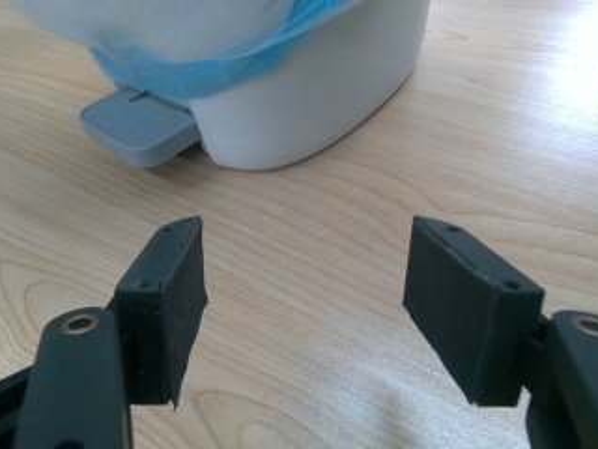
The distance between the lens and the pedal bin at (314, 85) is 18 centimeters.
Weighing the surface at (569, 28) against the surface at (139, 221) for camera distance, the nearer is the surface at (139, 221).
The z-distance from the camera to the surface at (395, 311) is 16 centimeters.
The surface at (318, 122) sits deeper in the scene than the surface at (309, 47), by 3 centimeters.
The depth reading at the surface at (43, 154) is 24 centimeters.
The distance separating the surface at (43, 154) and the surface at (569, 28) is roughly 35 centimeters.
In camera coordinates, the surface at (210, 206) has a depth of 20 centimeters.
